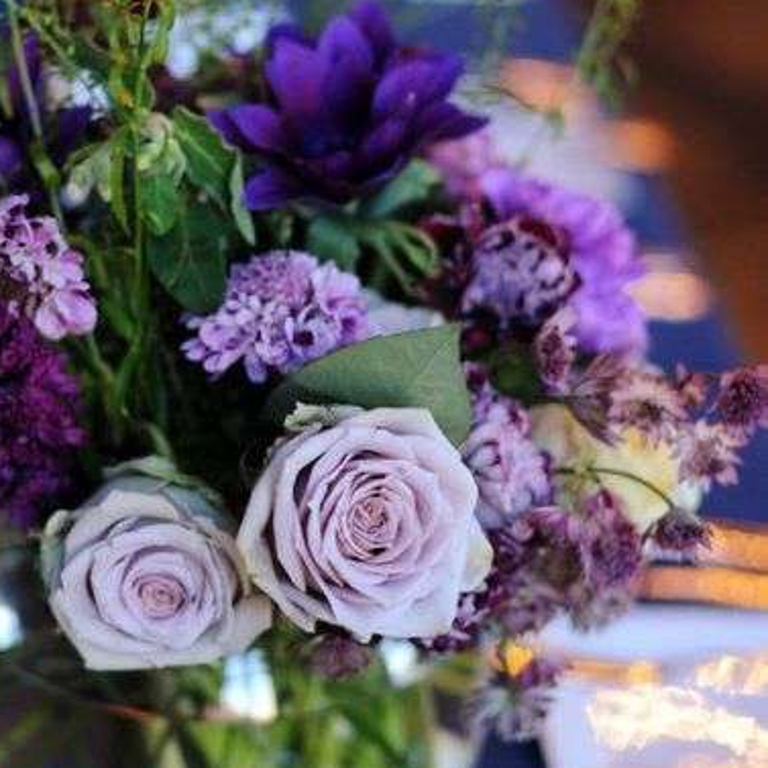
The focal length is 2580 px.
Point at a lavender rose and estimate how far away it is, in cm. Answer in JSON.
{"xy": [365, 524], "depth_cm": 65.3}
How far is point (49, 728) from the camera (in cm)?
79.0
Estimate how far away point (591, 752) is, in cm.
87.1
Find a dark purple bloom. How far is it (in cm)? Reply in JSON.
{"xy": [343, 111], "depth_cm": 74.3}
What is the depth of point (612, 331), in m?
0.76
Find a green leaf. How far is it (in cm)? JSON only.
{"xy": [388, 379], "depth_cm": 68.5}
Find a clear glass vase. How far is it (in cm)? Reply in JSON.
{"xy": [178, 766], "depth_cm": 77.3}
